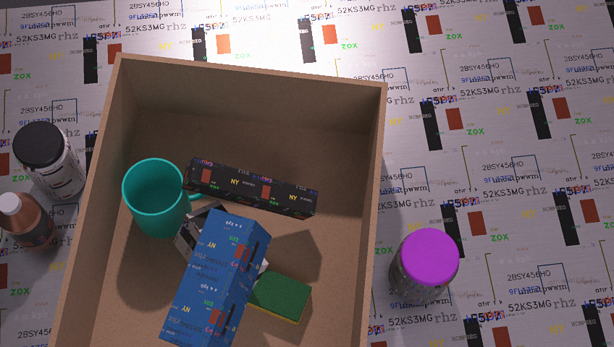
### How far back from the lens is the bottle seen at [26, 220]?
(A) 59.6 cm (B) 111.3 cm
B

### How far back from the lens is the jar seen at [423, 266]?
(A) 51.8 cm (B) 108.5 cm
B

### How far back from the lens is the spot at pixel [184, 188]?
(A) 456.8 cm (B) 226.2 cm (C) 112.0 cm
C

